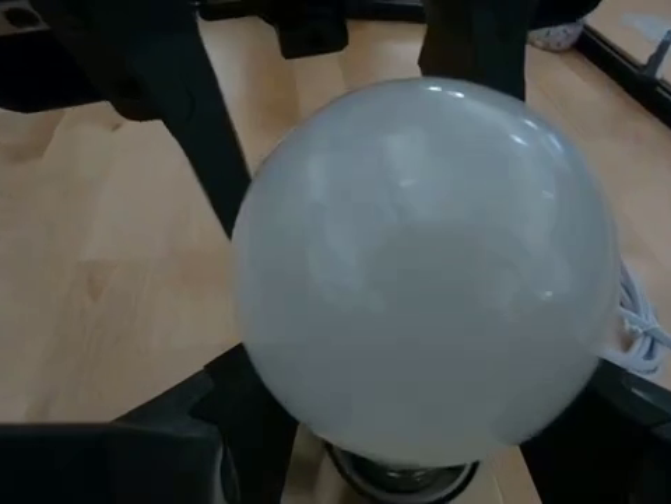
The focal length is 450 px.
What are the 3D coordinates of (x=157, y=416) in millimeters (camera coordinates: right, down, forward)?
(-24, 22, 61)

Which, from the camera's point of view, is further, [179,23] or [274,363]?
[179,23]

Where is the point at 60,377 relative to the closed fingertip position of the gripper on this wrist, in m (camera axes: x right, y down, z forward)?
(-0.133, 0.035, 0.091)

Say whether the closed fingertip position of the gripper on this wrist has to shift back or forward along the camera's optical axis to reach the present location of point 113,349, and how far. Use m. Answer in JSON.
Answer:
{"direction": "forward", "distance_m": 0.103}

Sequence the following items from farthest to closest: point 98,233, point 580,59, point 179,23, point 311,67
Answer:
point 580,59 → point 311,67 → point 98,233 → point 179,23

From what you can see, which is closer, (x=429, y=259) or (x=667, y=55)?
(x=429, y=259)

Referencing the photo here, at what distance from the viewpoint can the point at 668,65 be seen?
1.759 ft

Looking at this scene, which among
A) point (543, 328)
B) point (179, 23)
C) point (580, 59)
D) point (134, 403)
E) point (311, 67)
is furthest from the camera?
point (580, 59)

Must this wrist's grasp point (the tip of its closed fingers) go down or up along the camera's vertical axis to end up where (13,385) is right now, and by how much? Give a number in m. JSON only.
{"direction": "down", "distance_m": 0.037}

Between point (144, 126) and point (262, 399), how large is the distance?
320 mm

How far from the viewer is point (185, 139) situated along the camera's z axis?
0.346 feet

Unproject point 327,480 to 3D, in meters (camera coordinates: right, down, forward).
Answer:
(-0.003, 0.089, 0.177)

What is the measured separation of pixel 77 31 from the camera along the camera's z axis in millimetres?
110

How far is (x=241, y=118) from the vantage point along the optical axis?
1.227 feet

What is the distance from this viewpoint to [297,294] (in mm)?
62

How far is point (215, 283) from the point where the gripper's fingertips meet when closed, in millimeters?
156

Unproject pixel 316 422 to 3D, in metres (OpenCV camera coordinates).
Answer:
(-0.003, 0.024, 0.064)

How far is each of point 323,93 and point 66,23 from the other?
329mm

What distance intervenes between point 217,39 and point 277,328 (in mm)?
502

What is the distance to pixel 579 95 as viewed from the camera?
459mm

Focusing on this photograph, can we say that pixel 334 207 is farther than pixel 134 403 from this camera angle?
No

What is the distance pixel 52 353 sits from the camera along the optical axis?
20.7 cm

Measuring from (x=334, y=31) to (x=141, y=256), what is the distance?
16.5 cm

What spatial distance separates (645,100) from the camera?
1.487 feet

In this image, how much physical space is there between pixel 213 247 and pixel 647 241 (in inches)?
11.36

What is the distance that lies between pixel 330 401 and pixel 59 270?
22.9 centimetres

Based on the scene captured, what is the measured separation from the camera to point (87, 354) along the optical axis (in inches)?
8.19
